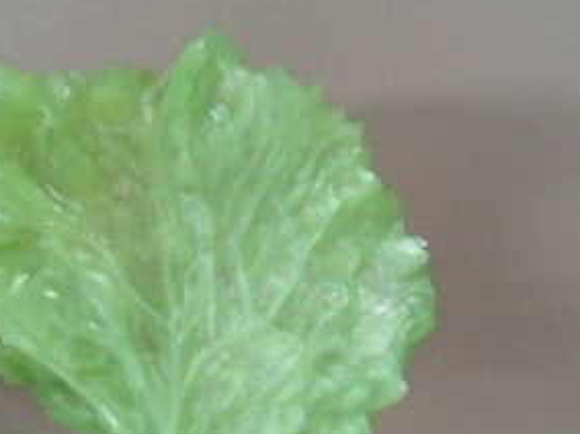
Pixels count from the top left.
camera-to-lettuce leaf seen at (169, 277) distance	149 mm.
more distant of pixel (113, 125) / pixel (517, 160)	Pixel (517, 160).
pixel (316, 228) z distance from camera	154 mm.
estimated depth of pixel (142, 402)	148 mm.
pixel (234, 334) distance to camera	152 mm.
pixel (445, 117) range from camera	283 mm.
